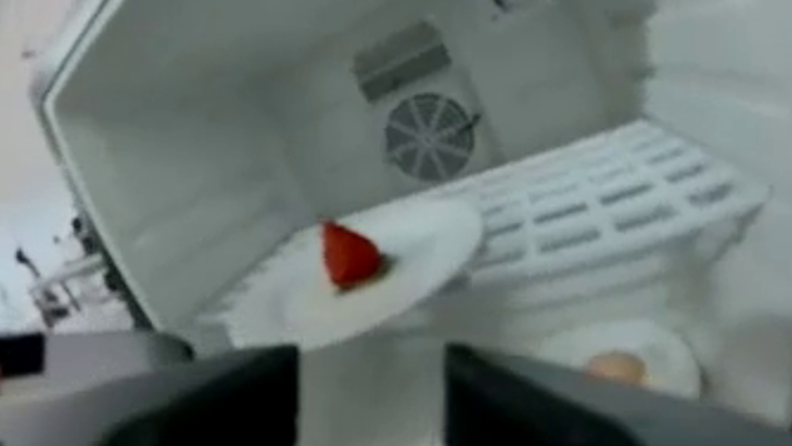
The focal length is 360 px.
the fan grille seen at 430,131 width, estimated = 8 centimeters
the fan grille seen at 430,131 observed depth = 32 centimeters
